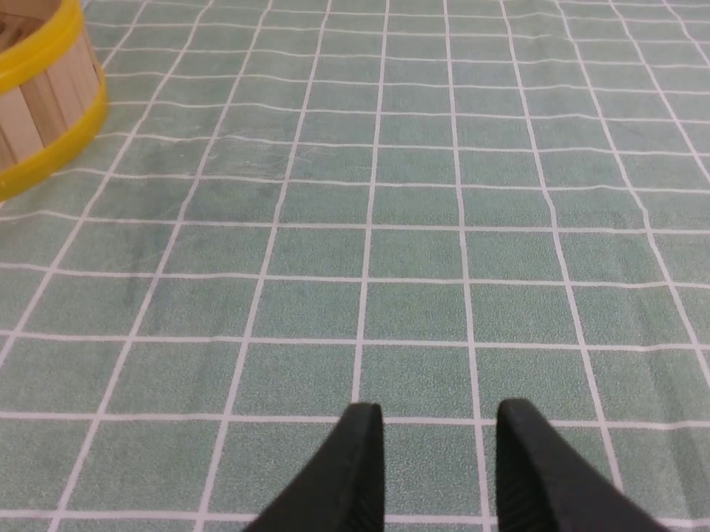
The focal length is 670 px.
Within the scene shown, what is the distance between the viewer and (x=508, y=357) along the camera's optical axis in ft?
0.82

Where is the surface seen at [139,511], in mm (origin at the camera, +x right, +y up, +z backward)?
(-67, -77, -215)

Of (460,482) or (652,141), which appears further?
(652,141)

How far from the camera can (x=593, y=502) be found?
76mm

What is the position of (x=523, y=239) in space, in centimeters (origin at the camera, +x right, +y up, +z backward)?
(7.7, 1.2, -30.1)

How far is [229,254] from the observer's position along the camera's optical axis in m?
0.30

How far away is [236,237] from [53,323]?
0.08 m

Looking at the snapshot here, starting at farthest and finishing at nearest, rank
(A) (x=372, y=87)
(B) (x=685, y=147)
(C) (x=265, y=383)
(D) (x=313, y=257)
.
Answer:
(A) (x=372, y=87), (B) (x=685, y=147), (D) (x=313, y=257), (C) (x=265, y=383)

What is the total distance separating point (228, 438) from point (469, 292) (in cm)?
11.3

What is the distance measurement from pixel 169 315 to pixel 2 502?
0.286 feet

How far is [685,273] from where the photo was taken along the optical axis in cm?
28.0

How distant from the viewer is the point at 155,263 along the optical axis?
0.983 feet

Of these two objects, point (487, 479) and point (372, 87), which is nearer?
point (487, 479)

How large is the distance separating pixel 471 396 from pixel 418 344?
0.100 ft

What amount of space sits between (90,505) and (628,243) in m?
0.24

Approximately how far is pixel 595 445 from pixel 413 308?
0.09m

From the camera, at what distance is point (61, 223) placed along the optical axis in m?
0.32

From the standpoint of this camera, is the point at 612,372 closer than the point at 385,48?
Yes

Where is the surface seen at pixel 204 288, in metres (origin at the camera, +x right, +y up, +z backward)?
(-0.063, -0.010, -0.287)

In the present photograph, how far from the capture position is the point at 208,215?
323 millimetres

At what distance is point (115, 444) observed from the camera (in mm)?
233

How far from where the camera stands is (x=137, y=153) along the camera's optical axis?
36.4cm

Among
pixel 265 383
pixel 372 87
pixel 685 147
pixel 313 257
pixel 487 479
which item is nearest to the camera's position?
pixel 487 479
